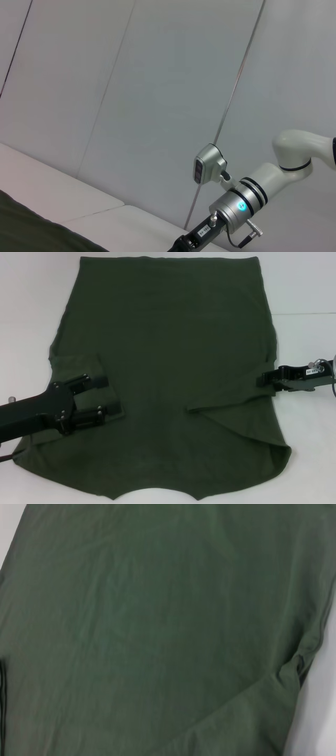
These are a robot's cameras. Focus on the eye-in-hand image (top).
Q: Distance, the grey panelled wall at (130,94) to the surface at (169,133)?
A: 16.3 cm
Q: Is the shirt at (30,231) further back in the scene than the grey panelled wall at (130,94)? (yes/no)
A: no
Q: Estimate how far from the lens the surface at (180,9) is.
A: 89.0 cm
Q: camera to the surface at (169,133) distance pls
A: 87.7 cm
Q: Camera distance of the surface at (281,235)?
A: 77.4 cm
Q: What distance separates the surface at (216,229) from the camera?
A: 53.7 cm
